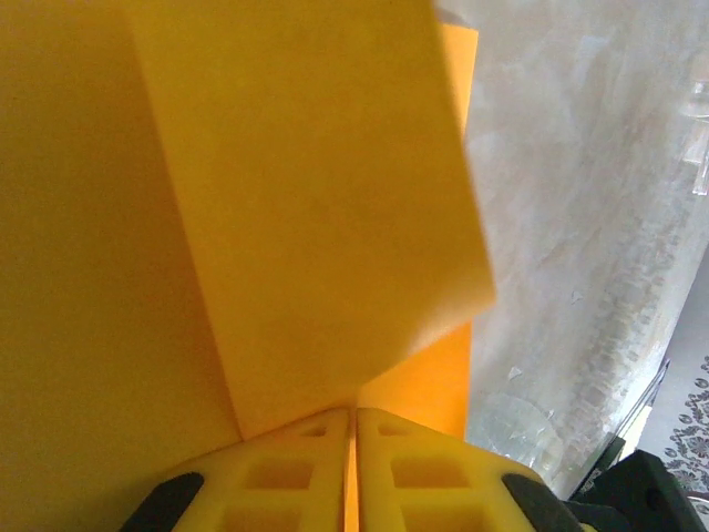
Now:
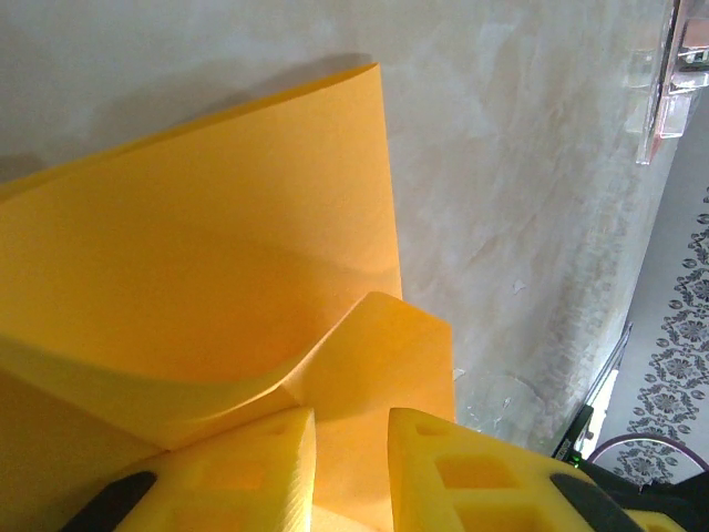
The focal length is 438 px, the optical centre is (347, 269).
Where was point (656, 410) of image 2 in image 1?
[689, 453]
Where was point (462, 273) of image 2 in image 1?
[533, 272]
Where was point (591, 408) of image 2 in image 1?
[622, 440]
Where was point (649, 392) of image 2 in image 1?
[683, 434]
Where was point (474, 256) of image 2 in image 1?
[545, 257]
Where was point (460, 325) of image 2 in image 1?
[524, 323]
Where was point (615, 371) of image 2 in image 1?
[648, 408]
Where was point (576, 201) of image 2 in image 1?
[636, 221]
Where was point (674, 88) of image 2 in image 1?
out of view
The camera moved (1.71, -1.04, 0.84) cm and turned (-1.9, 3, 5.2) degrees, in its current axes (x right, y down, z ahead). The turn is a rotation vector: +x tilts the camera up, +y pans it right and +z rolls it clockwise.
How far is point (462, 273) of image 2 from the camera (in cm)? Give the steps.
In image 1: (533, 272)
Lens distortion: small
Without the rotation = (533, 272) rotated by (1.9, -3, -5.2) degrees = (506, 242)
Parallax in x = 506 - 462 = 44 px
Pixels from centre = 506 - 347 = 159 px
Depth = (focal length * move right - pixels from centre * move ahead) / parallax = (438 * 1.71 - 159 * 0.84) / 44 = (748.98 - 133.56) / 44 = 615.42 / 44 = 14.0 cm
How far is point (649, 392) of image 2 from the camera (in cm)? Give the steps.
In image 1: (683, 434)
Lens distortion: small
Without the rotation = (683, 434) rotated by (1.9, -3, -5.2) degrees = (657, 383)
Parallax in y = 383 - 392 = -9 px, too small to triangulate
Depth ~ 62.3 cm
